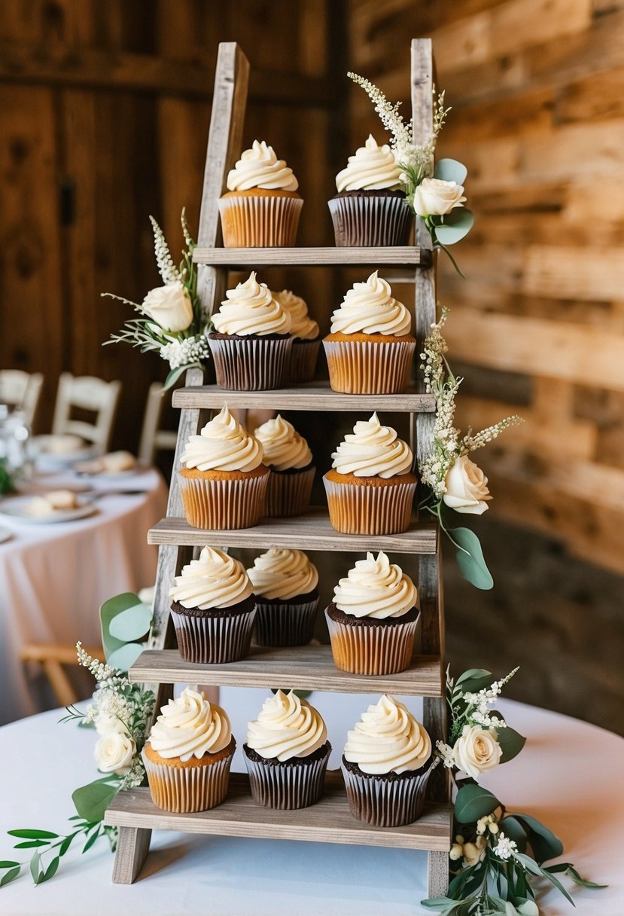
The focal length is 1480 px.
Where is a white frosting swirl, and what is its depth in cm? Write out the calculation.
Location: (388, 739)
Edges: (347, 740), (430, 738)
Size in the image = sqrt((430 - 347)^2 + (740 - 738)^2) = 83 px
True size ≈ 6.4 cm
Distance = focal length * true size / size in the image = 1480 * 6.4 / 83 = 114.1 cm
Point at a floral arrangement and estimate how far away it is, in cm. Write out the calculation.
Location: (169, 310)
Edges: (168, 387), (182, 210)
Size in the image = sqrt((182 - 168)^2 + (387 - 210)^2) = 178 px
True size ≈ 14.9 cm
Distance = focal length * true size / size in the image = 1480 * 14.9 / 178 = 123.9 cm
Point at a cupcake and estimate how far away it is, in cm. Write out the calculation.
Location: (386, 764)
Edges: (385, 826), (389, 696)
Size in the image = sqrt((389 - 385)^2 + (826 - 696)^2) = 130 px
True size ≈ 10.0 cm
Distance = focal length * true size / size in the image = 1480 * 10.0 / 130 = 113.8 cm
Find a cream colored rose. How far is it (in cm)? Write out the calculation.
Location: (467, 487)
Edges: (461, 456), (472, 514)
Size in the image = sqrt((472 - 461)^2 + (514 - 456)^2) = 59 px
True size ≈ 4.7 cm
Distance = focal length * true size / size in the image = 1480 * 4.7 / 59 = 117.9 cm
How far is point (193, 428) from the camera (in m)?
1.239
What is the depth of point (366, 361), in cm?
118.3
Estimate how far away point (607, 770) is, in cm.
129.6
